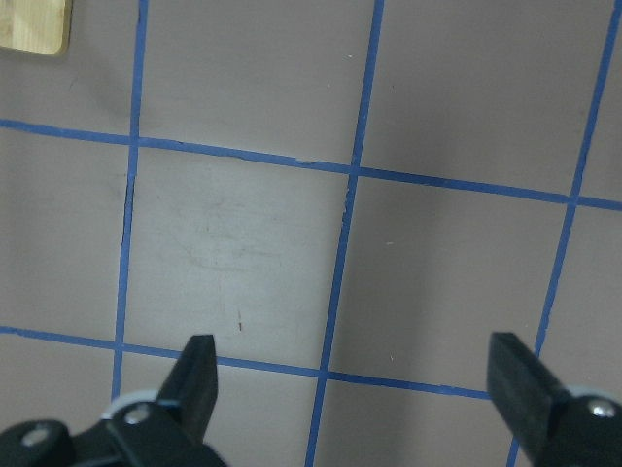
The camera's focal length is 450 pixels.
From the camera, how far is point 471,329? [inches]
19.8
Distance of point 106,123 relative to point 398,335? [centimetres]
39.3
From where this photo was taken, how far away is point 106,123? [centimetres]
48.2
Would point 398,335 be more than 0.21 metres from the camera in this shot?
yes
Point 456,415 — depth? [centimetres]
51.5
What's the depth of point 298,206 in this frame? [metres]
0.490
